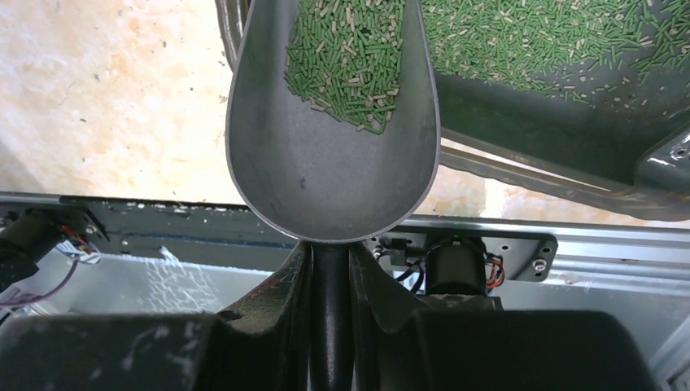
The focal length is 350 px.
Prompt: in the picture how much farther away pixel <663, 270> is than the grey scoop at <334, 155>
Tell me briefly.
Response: Along the optical axis, pixel <663, 270> is offset behind the grey scoop at <334, 155> by 20.8 centimeters.

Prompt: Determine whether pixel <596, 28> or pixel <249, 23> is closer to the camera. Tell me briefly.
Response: Of the two, pixel <596, 28> and pixel <249, 23>, the one nearest the camera is pixel <249, 23>.

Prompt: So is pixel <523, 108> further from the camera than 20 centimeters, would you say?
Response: yes

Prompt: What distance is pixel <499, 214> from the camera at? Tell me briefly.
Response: The distance between the lens and pixel <499, 214> is 36.0 centimeters.

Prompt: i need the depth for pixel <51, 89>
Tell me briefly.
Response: The camera is separated from pixel <51, 89> by 37.3 centimeters.

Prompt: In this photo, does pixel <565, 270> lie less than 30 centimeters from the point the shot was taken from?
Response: no

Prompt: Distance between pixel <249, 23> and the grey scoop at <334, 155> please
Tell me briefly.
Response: distance from pixel <249, 23> to the grey scoop at <334, 155> is roughly 6.0 centimeters

